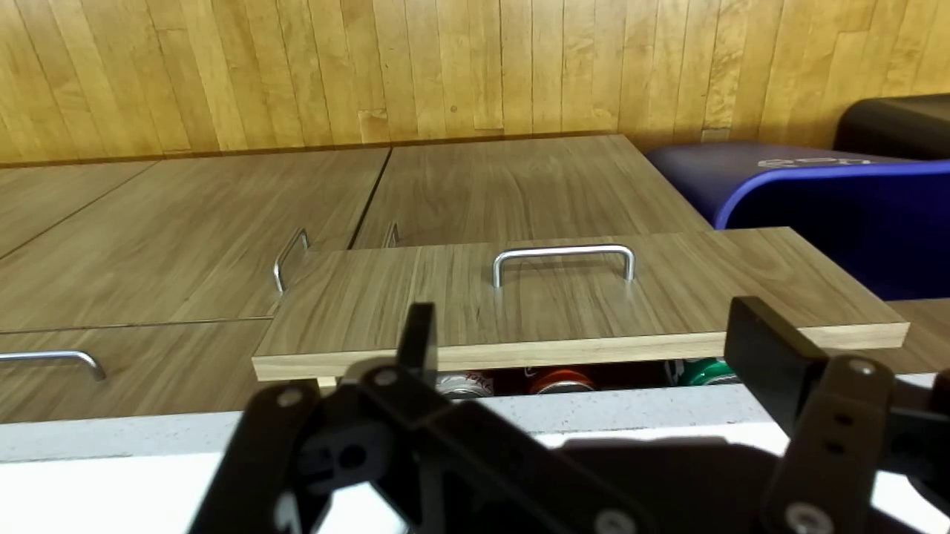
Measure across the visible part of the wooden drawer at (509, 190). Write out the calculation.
Physical size ~ 42.2 cm
Endpoints: (373, 197), (668, 182)
Size in pixels = sqrt((668 - 373)**2 + (197 - 182)**2) = 295 px
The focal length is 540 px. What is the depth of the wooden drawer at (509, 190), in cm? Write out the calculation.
Depth = focal length * physical size / size in pixels = 540 * 42.2 / 295 = 77.2 cm
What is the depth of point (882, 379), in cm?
11.3
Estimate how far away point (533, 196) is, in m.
0.758
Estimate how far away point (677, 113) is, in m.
1.074
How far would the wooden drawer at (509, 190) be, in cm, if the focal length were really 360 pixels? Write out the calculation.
Depth = focal length * physical size / size in pixels = 360 * 42.2 / 295 = 51.5 cm
